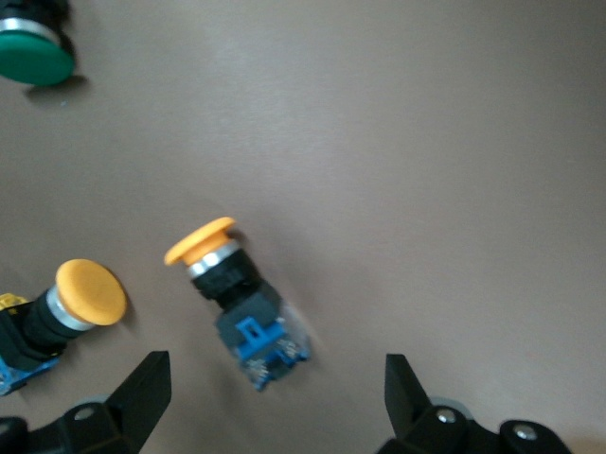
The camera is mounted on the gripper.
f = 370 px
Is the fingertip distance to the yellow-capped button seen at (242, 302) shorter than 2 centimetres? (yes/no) no
